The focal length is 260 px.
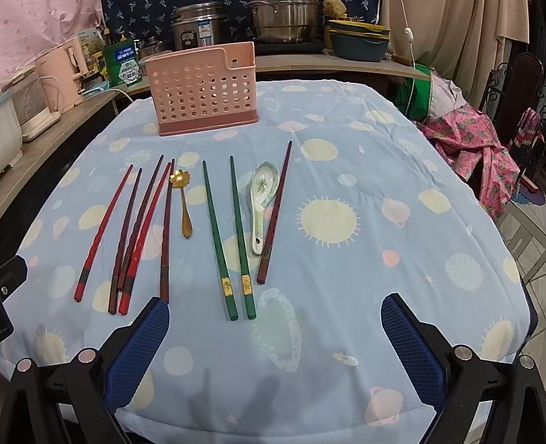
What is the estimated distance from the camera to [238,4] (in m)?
0.969

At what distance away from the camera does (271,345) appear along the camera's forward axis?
187 mm

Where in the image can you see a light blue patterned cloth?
[381, 178]

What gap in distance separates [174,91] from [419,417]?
0.524 meters

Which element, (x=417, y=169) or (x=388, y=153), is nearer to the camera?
(x=417, y=169)

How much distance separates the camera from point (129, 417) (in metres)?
0.139

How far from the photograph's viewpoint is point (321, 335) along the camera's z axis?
0.190 metres

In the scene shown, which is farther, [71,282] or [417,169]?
[417,169]

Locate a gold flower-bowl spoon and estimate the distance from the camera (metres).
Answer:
[184,204], 0.305 metres

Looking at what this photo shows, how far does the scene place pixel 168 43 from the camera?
1.023 meters

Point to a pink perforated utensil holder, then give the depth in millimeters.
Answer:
[204, 94], 396 millimeters

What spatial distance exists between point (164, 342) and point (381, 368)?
174 mm

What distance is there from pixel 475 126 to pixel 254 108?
876 millimetres

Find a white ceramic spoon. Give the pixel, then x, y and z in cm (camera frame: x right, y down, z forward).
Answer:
(261, 200), at (-1.3, -2.5, 30.2)

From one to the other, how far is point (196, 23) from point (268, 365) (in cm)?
115.1

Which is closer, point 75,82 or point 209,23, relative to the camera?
point 75,82

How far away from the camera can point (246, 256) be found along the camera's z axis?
24.6cm

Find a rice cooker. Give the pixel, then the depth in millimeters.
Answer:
[199,28], 824 millimeters

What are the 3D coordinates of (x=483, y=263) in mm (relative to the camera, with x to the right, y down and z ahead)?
(234, 45, 220)

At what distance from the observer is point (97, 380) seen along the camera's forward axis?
0.056 meters

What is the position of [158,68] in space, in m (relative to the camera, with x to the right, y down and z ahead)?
(-0.189, -0.252, 0.350)

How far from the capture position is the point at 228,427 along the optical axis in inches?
5.59
